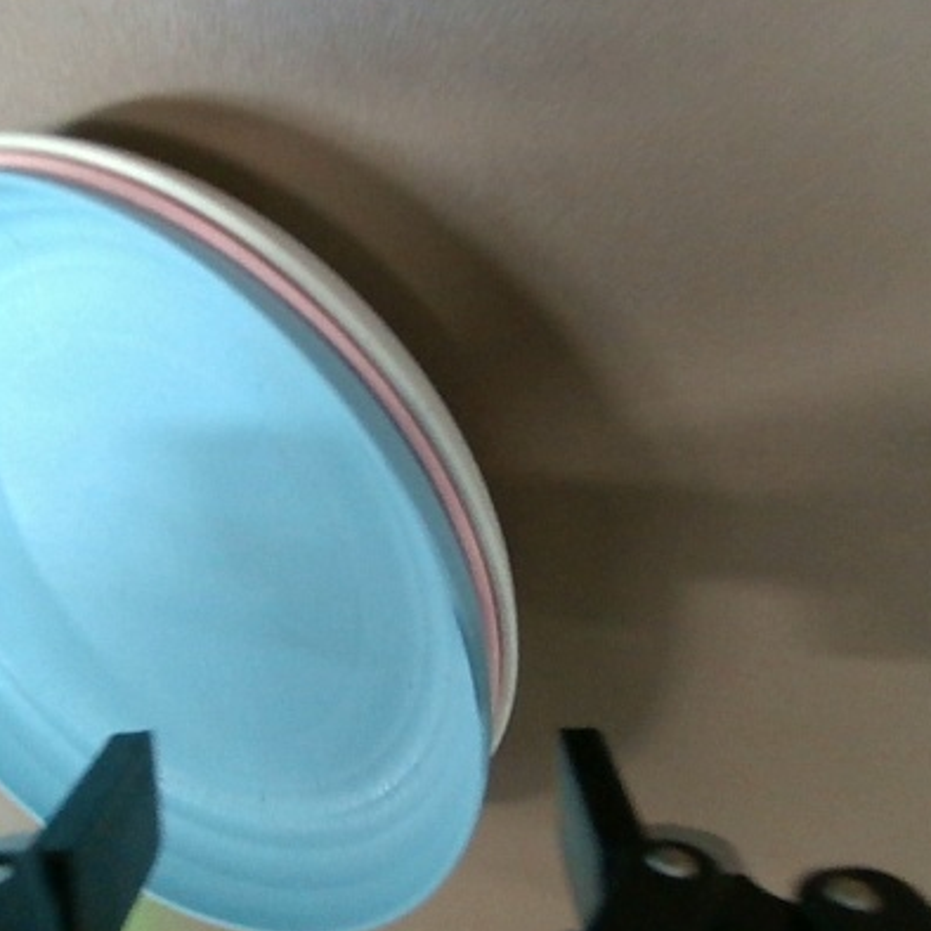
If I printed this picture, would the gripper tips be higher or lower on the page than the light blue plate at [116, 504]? In the picture, the gripper tips appear lower than the light blue plate at [116, 504].
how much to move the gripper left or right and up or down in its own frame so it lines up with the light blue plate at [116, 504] The gripper should go 6.7 cm left and 3.1 cm up.
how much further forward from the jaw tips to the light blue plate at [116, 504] That'd be 7.8 cm.
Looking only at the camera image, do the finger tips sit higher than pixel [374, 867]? Yes.
